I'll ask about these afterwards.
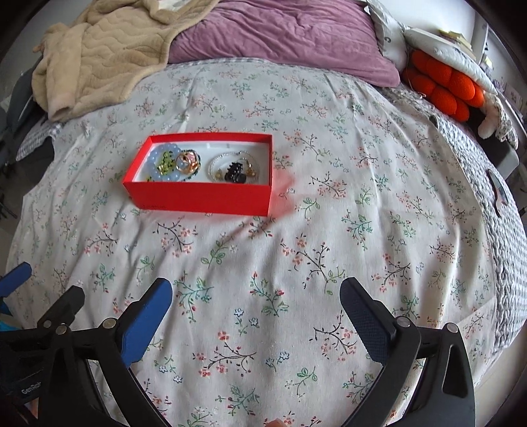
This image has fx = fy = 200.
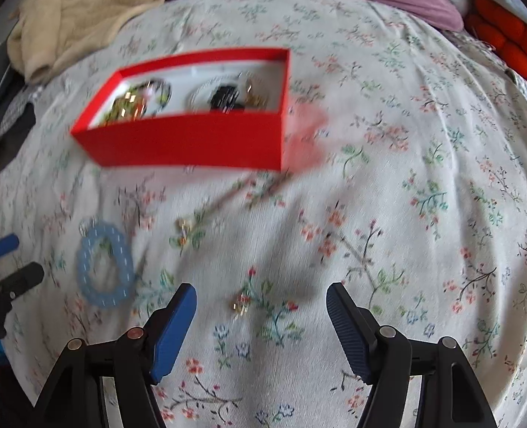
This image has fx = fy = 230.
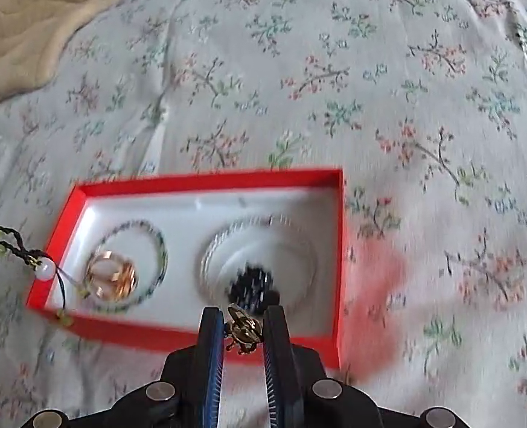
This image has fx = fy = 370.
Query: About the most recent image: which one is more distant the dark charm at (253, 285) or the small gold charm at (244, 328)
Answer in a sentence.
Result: Of the dark charm at (253, 285) and the small gold charm at (244, 328), the more remote from the camera is the dark charm.
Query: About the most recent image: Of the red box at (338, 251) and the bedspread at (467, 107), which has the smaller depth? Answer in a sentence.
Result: Out of the red box at (338, 251) and the bedspread at (467, 107), closest to the camera is the red box.
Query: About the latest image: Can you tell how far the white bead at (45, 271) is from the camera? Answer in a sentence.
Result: In camera coordinates, the white bead at (45, 271) has a depth of 6.0 inches.
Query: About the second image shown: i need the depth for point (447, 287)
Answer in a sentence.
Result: From where the picture was taken, point (447, 287) is about 4.6 inches away.
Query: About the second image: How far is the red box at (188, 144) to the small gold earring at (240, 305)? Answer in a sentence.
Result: The small gold earring at (240, 305) lies at a distance from the red box at (188, 144) of about 4.4 inches.
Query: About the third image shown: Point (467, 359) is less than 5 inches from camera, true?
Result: nope
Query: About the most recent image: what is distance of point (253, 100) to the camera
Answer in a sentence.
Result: From the lens, point (253, 100) is about 12.3 inches away.
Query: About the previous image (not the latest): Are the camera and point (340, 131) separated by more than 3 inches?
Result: yep
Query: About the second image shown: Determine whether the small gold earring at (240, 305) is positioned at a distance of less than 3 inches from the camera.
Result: nope
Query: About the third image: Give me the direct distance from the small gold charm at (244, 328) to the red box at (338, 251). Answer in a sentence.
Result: The red box at (338, 251) lies at a distance from the small gold charm at (244, 328) of about 2.5 inches.
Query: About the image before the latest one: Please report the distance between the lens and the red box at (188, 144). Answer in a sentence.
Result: Along the camera's viewing axis, the red box at (188, 144) is 5.8 inches out.
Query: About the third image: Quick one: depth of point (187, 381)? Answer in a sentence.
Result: The z-distance from the camera to point (187, 381) is 3.1 inches.
